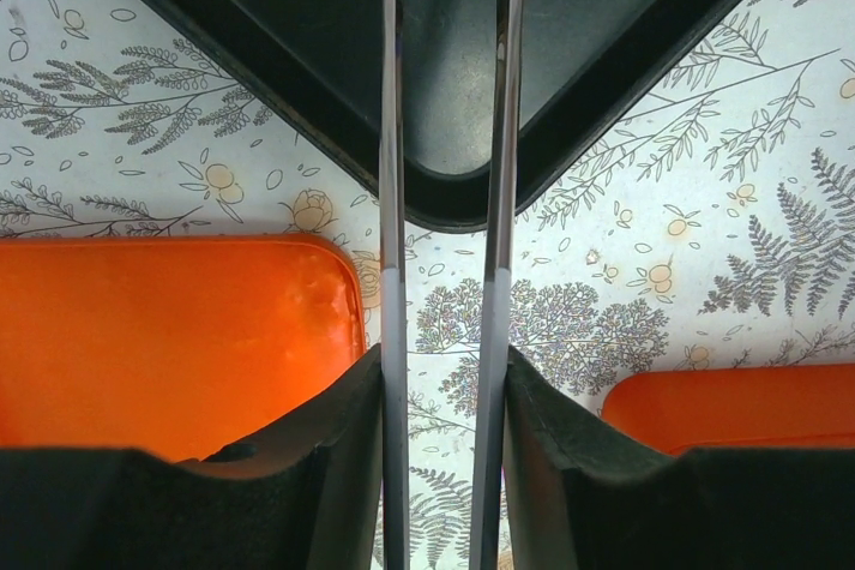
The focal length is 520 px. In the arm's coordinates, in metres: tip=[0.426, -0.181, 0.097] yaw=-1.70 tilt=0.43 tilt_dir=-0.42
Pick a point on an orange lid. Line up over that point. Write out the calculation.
Orange lid: at (844, 405)
Spot straight below the gripper: (422, 239)
Error right in the image ≈ 0.212 m
Error up in the image ≈ -0.085 m
Image right, in the arm's axes = (cos(yaw), sin(yaw)) = (cos(-1.70), sin(-1.70)) = (-0.129, -0.992)
Image up, in the arm's axes = (-sin(yaw), cos(yaw)) = (0.992, -0.129)
Move = error right × image right + error up × image up = 0.212 × (-0.129, -0.992) + (-0.085) × (0.992, -0.129) = (-0.112, -0.199) m
Goal = tip + move = (0.426, -0.181) + (-0.112, -0.199) = (0.314, -0.380) m
Length of the move = √((-0.112)² + (-0.199)²) = 0.228 m
Lined up already (within 0.02 m)? 0.228 ≥ 0.02, so no
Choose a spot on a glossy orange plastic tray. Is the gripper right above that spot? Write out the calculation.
Glossy orange plastic tray: at (149, 345)
Spot straight below the gripper: (422, 239)
Error right in the image ≈ -0.127 m
Error up in the image ≈ -0.047 m
Image right, in the arm's axes = (cos(yaw), sin(yaw)) = (cos(-1.70), sin(-1.70)) = (-0.129, -0.992)
Image up, in the arm's axes = (-sin(yaw), cos(yaw)) = (0.992, -0.129)
Move = error right × image right + error up × image up = -0.127 × (-0.129, -0.992) + (-0.047) × (0.992, -0.129) = (-0.030, 0.132) m
Goal = tip + move = (0.426, -0.181) + (-0.030, 0.132) = (0.396, -0.049) m
Length of the move = √((-0.030)² + 0.132²) = 0.135 m
Lined up (within 0.02 m)? 0.135 ≥ 0.02, so no
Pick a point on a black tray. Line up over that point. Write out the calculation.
Black tray: at (293, 42)
Spot straight below the gripper: (422, 239)
Error right in the image ≈ -0.045 m
Error up in the image ≈ 0.080 m
Image right, in the arm's axes = (cos(yaw), sin(yaw)) = (cos(-1.70), sin(-1.70)) = (-0.129, -0.992)
Image up, in the arm's axes = (-sin(yaw), cos(yaw)) = (0.992, -0.129)
Move = error right × image right + error up × image up = -0.045 × (-0.129, -0.992) + 0.080 × (0.992, -0.129) = (0.085, 0.034) m
Goal = tip + move = (0.426, -0.181) + (0.085, 0.034) = (0.511, -0.147) m
Length of the move = √(0.085² + 0.034²) = 0.092 m
Lined up already (within 0.02 m)? 0.092 ≥ 0.02, so no
